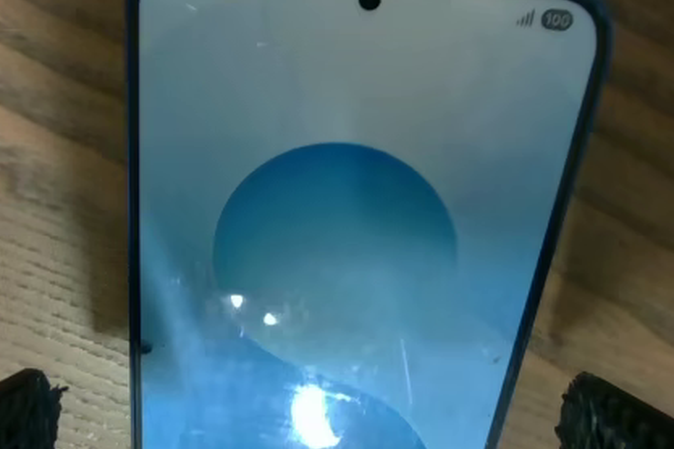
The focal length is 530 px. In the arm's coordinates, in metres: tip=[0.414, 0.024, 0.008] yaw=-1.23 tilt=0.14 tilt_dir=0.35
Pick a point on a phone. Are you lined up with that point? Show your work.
Phone: at (364, 92)
Going straight down, the gripper lands at: (307, 376)
Gap right in the picture ~ 0.009 m
Gap up in the picture ~ 0.054 m
Picture right, in the arm's axes = (cos(yaw), sin(yaw)) = (cos(-1.23), sin(-1.23)) = (0.334, -0.942)
Picture up, in the arm's axes = (-sin(yaw), cos(yaw)) = (0.942, 0.334)
Move = gap right * picture right + gap up * picture up = 0.009 * (0.334, -0.942) + 0.054 * (0.942, 0.334) = (0.054, 0.010) m
Goal = tip + move = (0.414, 0.024) + (0.054, 0.010) = (0.468, 0.034) m
Length of the move = sqrt(0.054**2 + 0.010**2) = 0.055 m
Lined up (within 0.02 m)? 0.055 >= 0.02, so no
